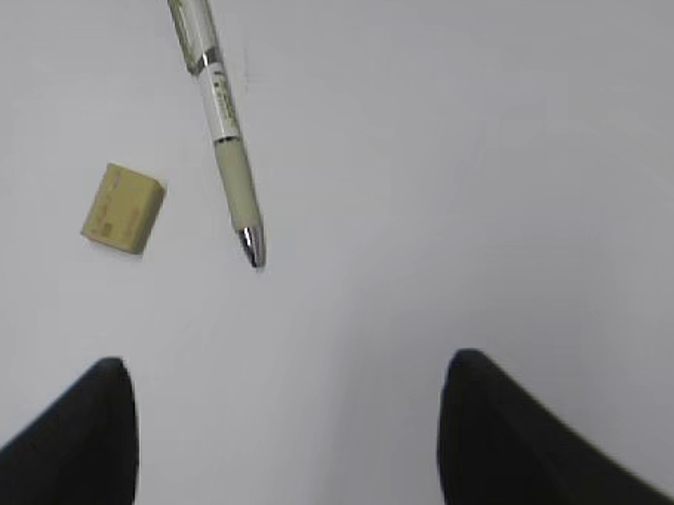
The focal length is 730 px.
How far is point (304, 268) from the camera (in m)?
0.300
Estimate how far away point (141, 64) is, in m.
0.311
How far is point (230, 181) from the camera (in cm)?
29.6
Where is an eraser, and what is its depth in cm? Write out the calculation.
Position in the image: (126, 205)
Edges: (110, 244), (138, 174)
Apparent size = √((138 - 110)² + (244 - 174)²) = 75 px
True size ≈ 3.0 cm
Depth = focal length · true size / apparent size = 730 · 3.0 / 75 = 29.2 cm
